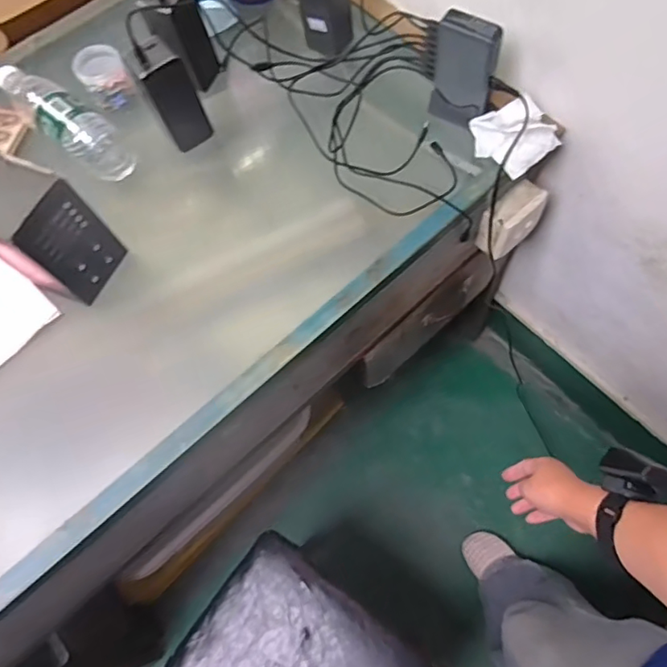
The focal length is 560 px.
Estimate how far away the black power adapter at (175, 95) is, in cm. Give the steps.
Edges: (142, 44), (200, 144)
Physical size ~ 14.2 cm
Apparent size = sqrt((200 - 142)**2 + (144 - 44)**2) = 116 px
Distance from the camera = focal length * physical size / apparent size = 560 * 14.2 / 116 = 68.6 cm
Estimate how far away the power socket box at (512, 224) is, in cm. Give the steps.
Edges: (480, 250), (542, 188)
Physical size ~ 12.5 cm
Apparent size = sqrt((542 - 480)**2 + (250 - 188)**2) = 88 px
Distance from the camera = focal length * physical size / apparent size = 560 * 12.5 / 88 = 79.5 cm
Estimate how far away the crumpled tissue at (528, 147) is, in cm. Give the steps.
Edges: (475, 156), (537, 105)
Physical size ~ 10.3 cm
Apparent size = sqrt((537 - 475)**2 + (156 - 105)**2) = 80 px
Distance from the camera = focal length * physical size / apparent size = 560 * 10.3 / 80 = 72.1 cm
